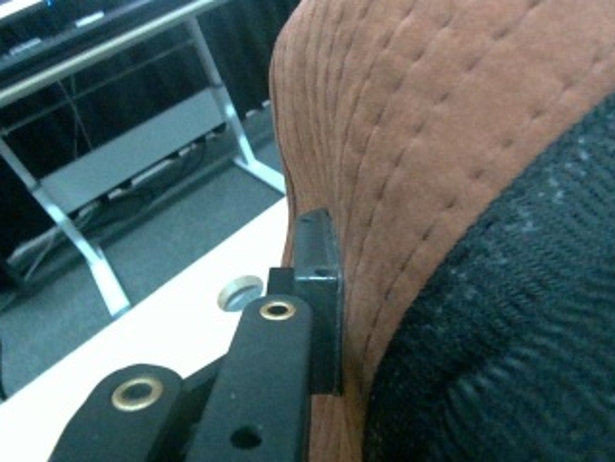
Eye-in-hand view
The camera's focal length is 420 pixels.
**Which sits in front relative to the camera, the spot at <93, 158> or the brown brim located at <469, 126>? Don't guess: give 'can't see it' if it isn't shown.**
The brown brim located at <469, 126> is in front.

